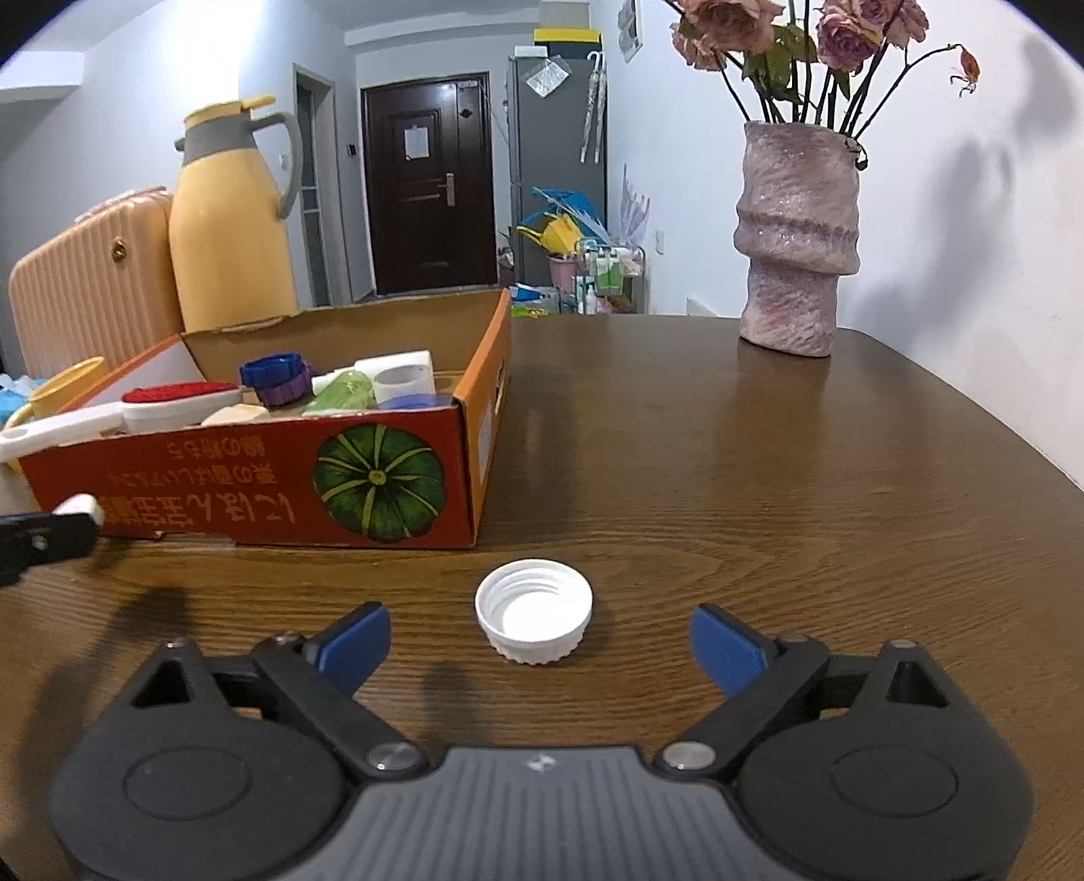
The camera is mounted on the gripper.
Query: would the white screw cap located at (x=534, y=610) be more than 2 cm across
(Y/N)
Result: Y
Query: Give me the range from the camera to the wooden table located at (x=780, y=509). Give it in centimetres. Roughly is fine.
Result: approximately 24 cm
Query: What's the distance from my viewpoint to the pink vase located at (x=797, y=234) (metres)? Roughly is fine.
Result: approximately 0.38 m
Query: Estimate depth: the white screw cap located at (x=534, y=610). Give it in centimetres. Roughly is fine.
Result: approximately 18 cm
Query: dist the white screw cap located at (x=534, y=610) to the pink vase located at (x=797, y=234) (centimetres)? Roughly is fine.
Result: approximately 42 cm
